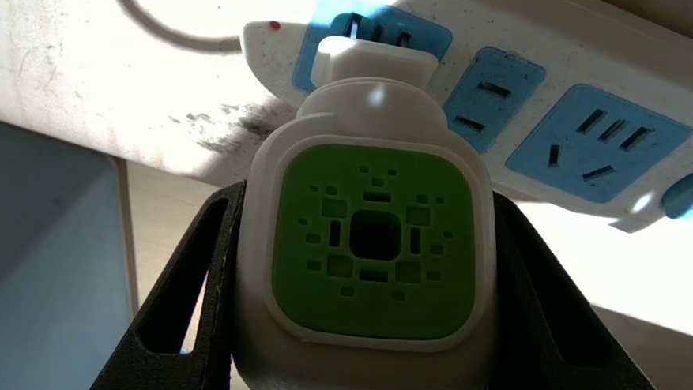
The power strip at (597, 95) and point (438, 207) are 8.8 cm apart.
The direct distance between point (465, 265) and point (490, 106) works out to 8.3 cm.
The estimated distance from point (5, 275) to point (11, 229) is 11.4 cm.
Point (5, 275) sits 92.6 cm from the camera.
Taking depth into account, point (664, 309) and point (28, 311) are 112.6 cm apart.
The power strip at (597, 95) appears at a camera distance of 16.2 cm.
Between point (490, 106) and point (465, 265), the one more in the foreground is point (465, 265).
